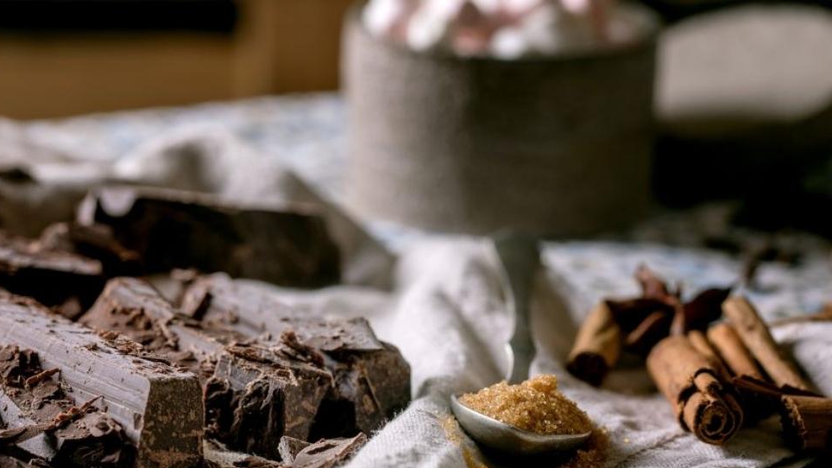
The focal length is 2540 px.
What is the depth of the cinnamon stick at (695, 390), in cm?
59.3
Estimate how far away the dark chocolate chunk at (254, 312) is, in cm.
59.1
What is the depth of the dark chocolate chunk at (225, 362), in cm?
58.2
